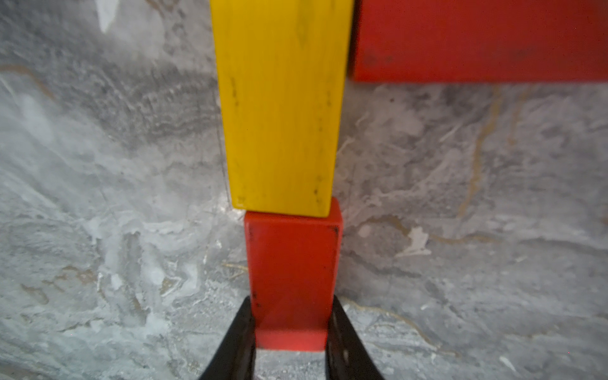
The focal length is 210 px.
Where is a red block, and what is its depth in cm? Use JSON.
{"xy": [292, 244], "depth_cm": 6.7}
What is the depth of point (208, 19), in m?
0.057
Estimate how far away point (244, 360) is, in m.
0.073
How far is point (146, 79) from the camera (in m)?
0.066
